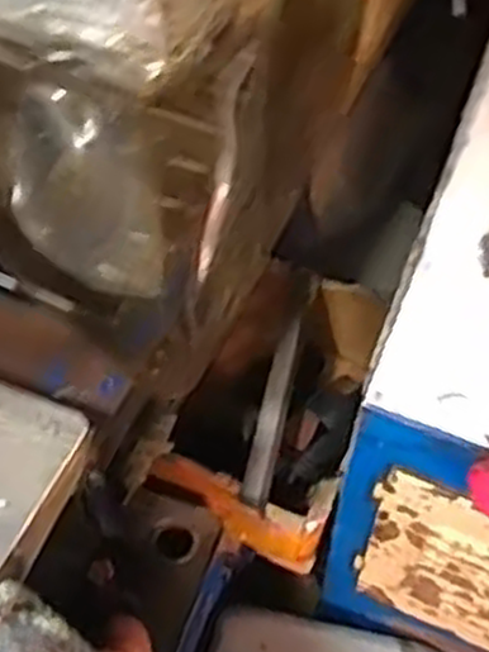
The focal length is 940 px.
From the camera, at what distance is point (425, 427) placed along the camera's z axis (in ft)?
3.011

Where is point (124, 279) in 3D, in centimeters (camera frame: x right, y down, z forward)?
(-13.1, -5.1, 101.2)

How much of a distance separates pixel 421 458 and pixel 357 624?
1.407 ft

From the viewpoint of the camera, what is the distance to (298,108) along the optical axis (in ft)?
3.090

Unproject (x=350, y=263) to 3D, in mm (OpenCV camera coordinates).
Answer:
(172, -102, 1574)

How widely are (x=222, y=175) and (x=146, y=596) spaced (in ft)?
1.816

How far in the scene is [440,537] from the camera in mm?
1028

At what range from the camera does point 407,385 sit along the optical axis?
0.925 metres

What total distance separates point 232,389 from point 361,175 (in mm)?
436

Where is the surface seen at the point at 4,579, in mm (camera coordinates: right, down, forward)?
(-178, 188, 681)

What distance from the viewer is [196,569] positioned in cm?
114.5

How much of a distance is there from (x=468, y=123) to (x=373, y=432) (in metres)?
0.311

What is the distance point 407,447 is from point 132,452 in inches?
11.49

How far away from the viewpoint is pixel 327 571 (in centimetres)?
123.1

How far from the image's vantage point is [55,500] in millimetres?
725

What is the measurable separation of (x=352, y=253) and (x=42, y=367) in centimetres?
81.7

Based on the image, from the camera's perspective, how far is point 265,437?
1.171 metres

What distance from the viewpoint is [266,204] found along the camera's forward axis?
962 mm
